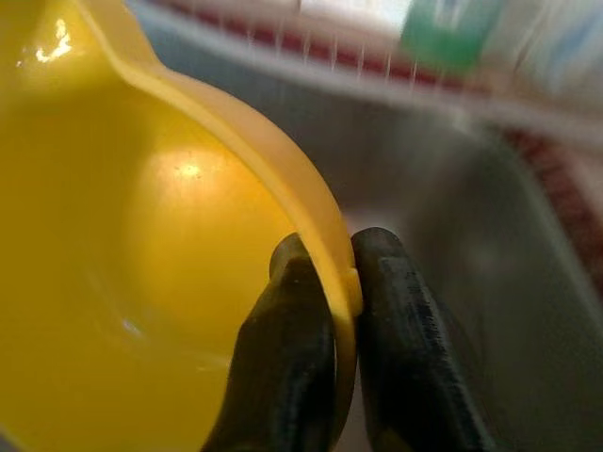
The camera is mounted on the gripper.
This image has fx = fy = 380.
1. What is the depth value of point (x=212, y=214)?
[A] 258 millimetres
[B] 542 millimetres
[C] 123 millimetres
C
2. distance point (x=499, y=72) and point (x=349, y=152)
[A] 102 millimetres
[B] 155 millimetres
B
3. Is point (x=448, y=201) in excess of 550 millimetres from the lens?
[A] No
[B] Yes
A
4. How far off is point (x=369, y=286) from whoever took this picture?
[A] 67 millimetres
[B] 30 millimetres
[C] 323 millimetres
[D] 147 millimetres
A
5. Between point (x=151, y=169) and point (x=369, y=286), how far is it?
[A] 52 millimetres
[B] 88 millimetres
B
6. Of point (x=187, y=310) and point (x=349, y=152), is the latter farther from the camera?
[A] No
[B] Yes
B
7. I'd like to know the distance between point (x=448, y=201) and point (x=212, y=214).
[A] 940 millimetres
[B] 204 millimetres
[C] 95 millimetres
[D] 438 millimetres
B
